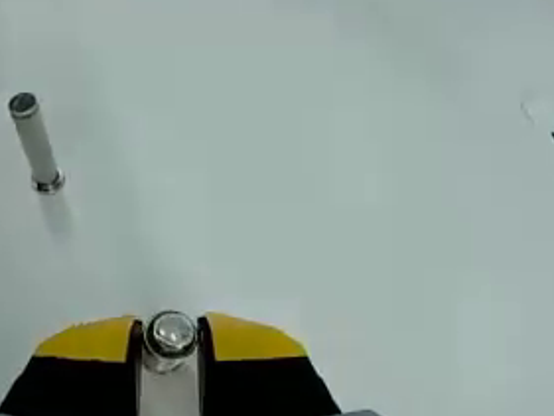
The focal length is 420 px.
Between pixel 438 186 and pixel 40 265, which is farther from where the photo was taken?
pixel 438 186

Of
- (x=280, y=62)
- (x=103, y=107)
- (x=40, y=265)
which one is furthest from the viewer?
(x=280, y=62)

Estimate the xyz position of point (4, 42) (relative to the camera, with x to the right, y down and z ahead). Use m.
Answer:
(-0.170, -0.104, 0.209)

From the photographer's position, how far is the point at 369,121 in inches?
10.02

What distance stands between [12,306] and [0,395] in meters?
0.04

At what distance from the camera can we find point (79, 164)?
185mm

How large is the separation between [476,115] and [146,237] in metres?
0.26

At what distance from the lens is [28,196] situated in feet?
0.56

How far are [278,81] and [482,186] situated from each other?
0.15 meters

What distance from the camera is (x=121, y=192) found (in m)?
0.19

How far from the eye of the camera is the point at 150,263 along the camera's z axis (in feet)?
0.57

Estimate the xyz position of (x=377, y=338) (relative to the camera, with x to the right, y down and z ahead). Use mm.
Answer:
(50, 61, 187)

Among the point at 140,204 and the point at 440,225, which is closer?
the point at 140,204

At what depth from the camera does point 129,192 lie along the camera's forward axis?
187mm

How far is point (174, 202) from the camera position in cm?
19.1

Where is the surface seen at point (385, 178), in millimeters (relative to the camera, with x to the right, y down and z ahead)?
(63, -15, 235)

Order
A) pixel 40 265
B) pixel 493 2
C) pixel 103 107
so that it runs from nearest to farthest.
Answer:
pixel 40 265
pixel 103 107
pixel 493 2

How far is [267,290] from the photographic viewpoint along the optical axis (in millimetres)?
183

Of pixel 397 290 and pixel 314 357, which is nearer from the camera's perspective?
pixel 314 357

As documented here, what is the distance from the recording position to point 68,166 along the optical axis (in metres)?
0.18

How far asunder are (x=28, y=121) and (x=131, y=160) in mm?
68

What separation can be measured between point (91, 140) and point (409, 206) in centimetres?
17.6

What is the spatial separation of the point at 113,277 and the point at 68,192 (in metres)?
0.05
